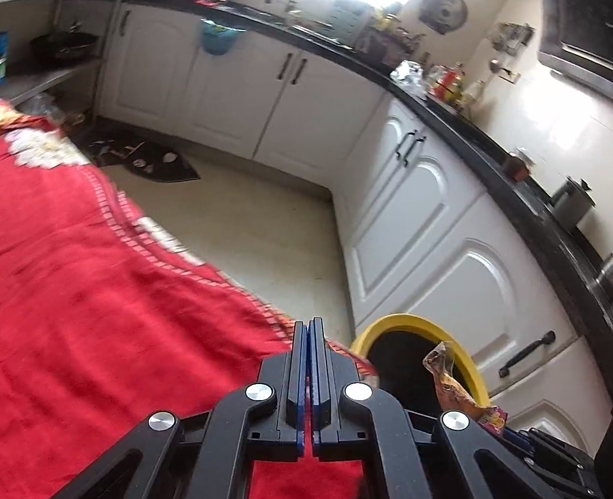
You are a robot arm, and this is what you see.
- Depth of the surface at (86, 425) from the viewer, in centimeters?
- It's roughly 14.0 cm from the lens.
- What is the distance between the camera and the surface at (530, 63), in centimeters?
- The surface at (530, 63) sits about 105.2 cm away.
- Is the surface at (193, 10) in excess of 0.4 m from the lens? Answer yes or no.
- Yes.
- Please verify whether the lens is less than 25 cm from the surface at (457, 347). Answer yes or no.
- No.
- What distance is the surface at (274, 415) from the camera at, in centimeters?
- 7.5 cm, roughly.
